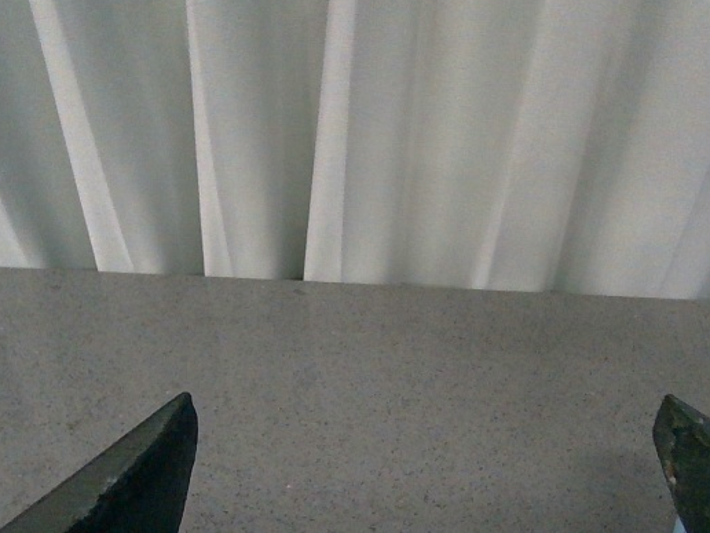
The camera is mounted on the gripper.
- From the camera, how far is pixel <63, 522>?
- approximately 6.6 centimeters
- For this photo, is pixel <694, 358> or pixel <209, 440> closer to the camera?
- pixel <209, 440>
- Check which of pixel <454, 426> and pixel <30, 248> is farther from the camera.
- pixel <30, 248>
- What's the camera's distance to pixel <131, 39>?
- approximately 54.9 centimeters
